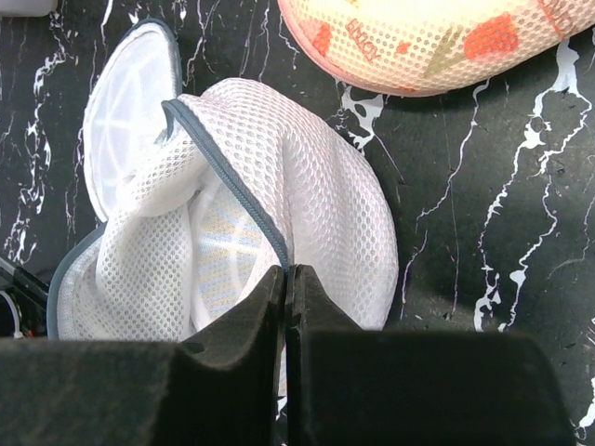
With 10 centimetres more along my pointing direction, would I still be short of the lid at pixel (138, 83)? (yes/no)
Yes
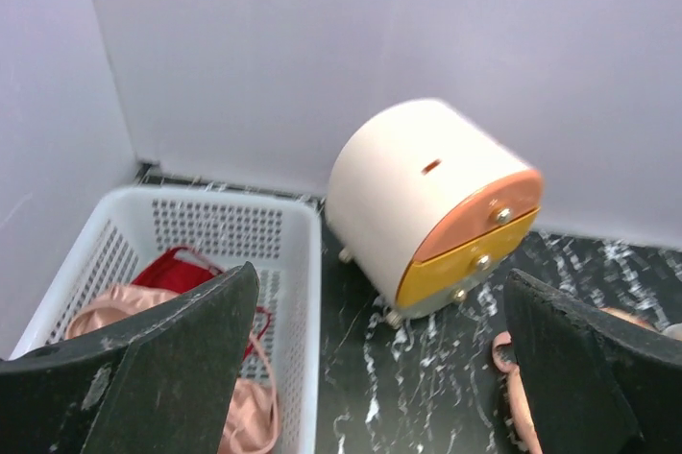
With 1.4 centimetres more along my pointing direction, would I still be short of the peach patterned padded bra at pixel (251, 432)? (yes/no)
Yes
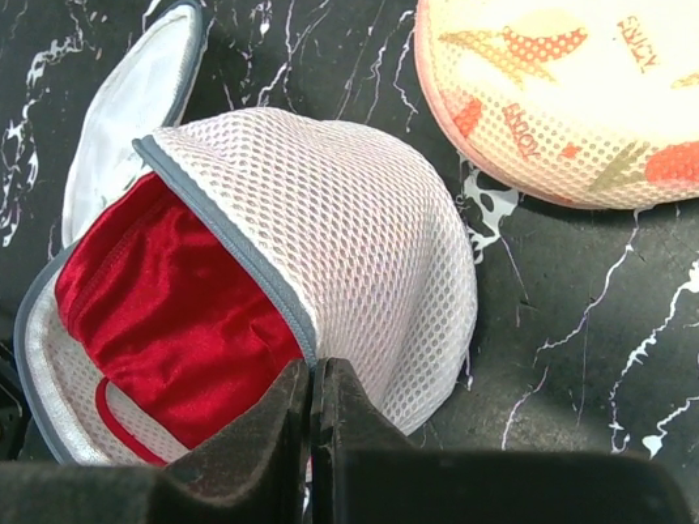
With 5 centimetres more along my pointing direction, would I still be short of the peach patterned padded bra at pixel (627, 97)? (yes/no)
Yes
